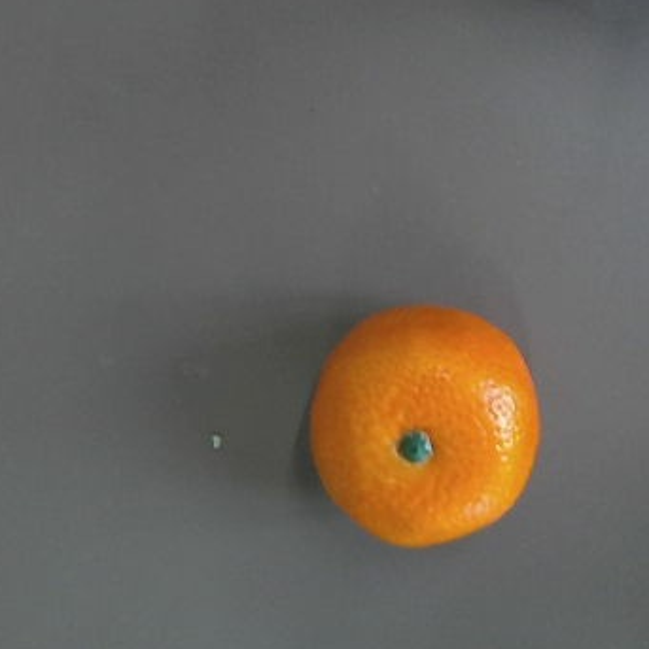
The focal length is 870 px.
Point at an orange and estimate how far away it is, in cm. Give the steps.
Position in the image: (422, 403)
Endpoints: (424, 305), (424, 545)
Span in the image = 545 - 305 = 240 px
True span ≈ 7.0 cm
Distance = focal length × true span / span in the image = 870 × 7.0 / 240 = 25.4 cm
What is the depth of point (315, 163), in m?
0.30
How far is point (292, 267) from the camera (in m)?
0.30
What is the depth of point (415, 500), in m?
0.25
